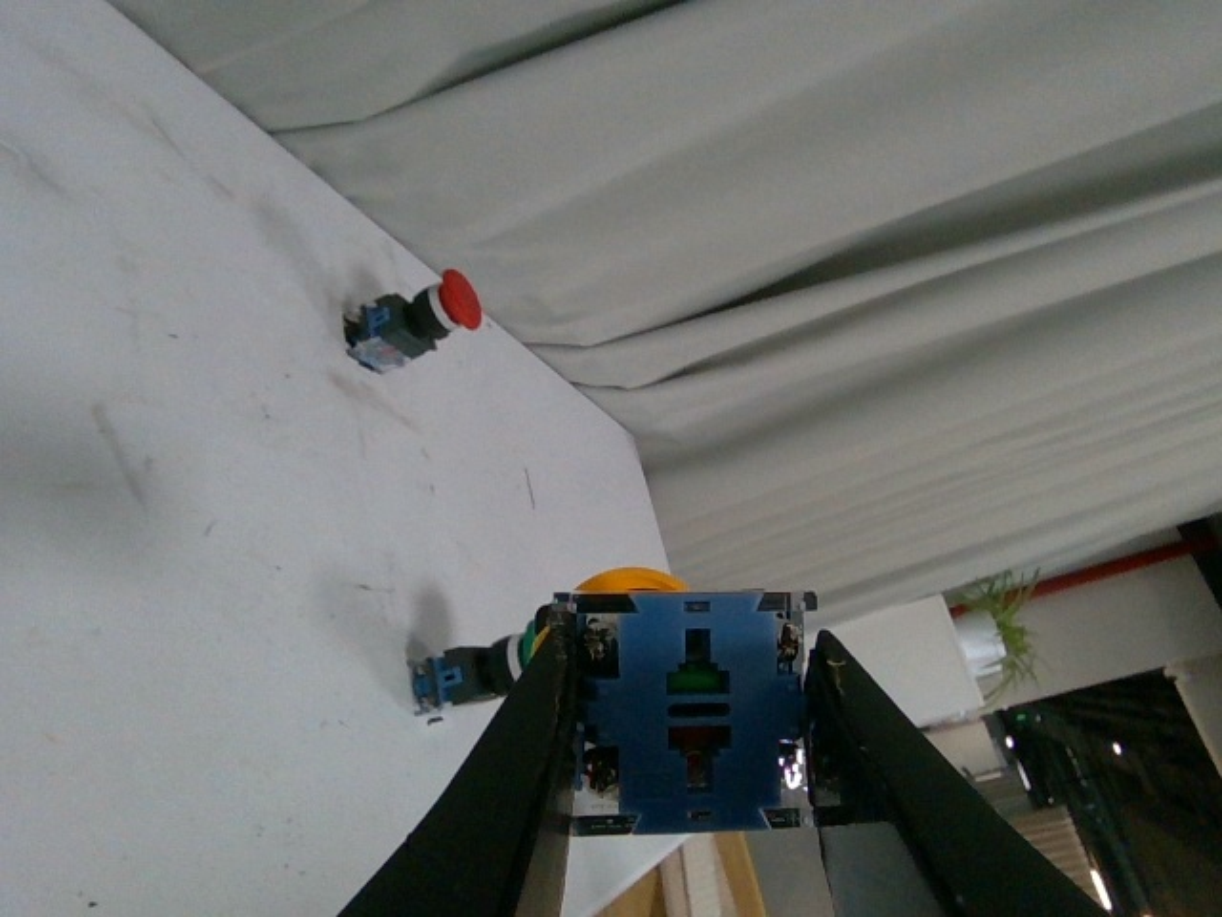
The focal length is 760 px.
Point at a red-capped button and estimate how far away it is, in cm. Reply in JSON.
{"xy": [461, 300], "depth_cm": 44.4}
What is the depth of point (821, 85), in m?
0.478
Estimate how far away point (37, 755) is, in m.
0.218
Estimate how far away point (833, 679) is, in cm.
8.5
